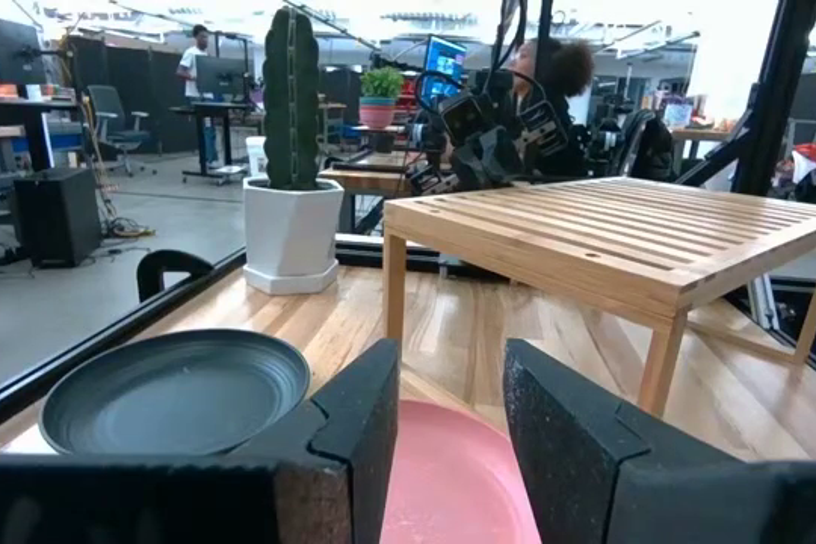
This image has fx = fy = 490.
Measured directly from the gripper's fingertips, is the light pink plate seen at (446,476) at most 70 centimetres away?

yes

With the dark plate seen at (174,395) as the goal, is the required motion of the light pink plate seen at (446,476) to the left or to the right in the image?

left

